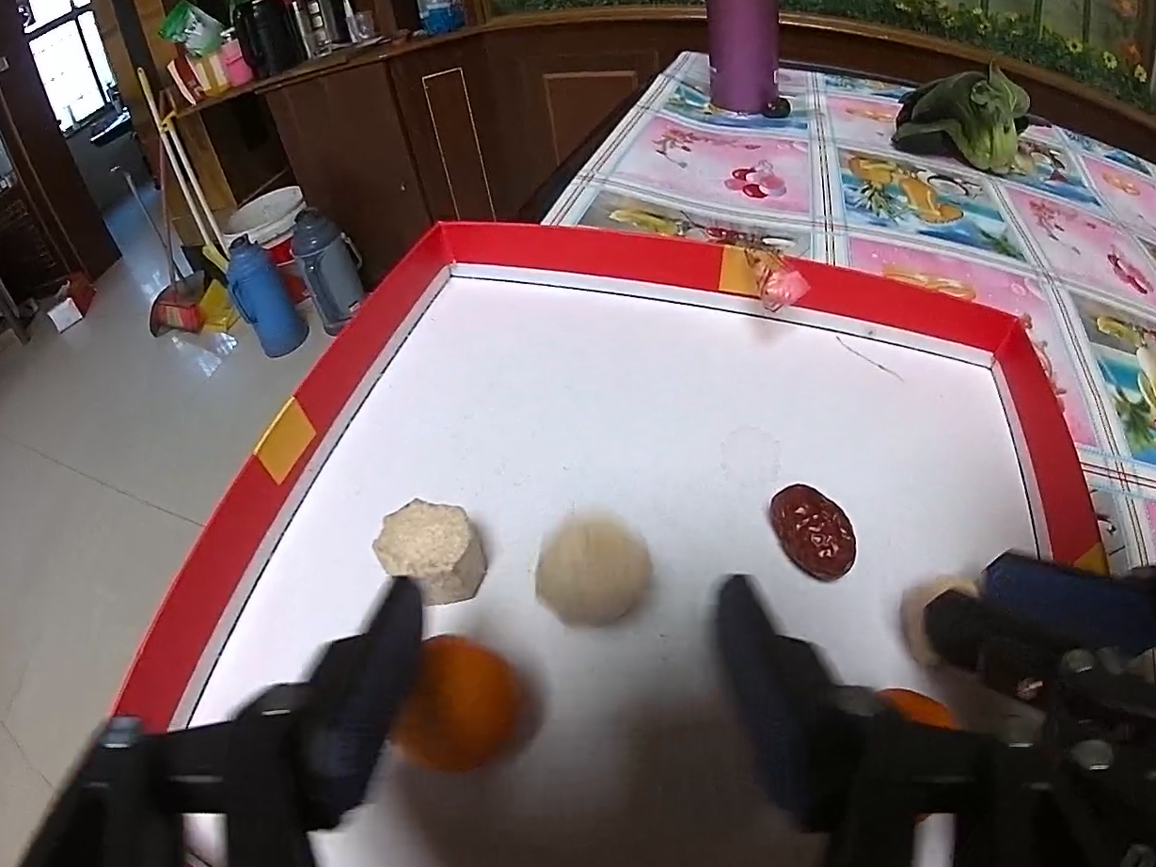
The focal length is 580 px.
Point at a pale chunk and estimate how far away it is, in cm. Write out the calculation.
Location: (593, 579)
Edges: (554, 614), (632, 530)
Size in pixels = sqrt((632 - 554)**2 + (614 - 530)**2) = 115 px
Physical size ~ 2.8 cm
Depth = focal length * physical size / size in pixels = 580 * 2.8 / 115 = 14.1 cm
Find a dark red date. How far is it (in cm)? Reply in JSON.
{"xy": [813, 532], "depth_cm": 14.1}
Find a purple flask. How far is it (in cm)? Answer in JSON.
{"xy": [742, 1], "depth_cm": 33.9}
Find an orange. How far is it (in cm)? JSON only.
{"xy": [460, 701], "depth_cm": 10.7}
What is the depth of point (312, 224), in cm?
128.1
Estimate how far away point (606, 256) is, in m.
0.225
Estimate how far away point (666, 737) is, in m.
0.122
